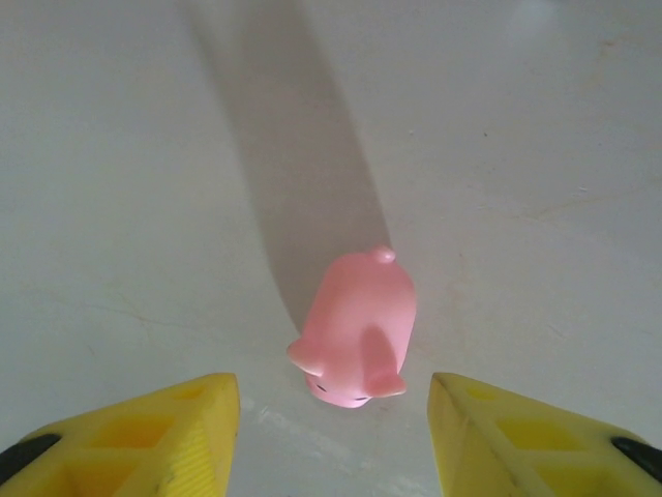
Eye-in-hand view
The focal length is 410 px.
Determine whether the pink pig toy at (357,320) is located at a distance greater than 7 centimetres from the camera. Answer yes or no.
Answer:
yes
Give the depth of the point at (440,397) relative to the camera.
Answer:
8.6 centimetres
Looking at this photo, what's the depth of the point at (385,319)?
Answer:
10.6 centimetres
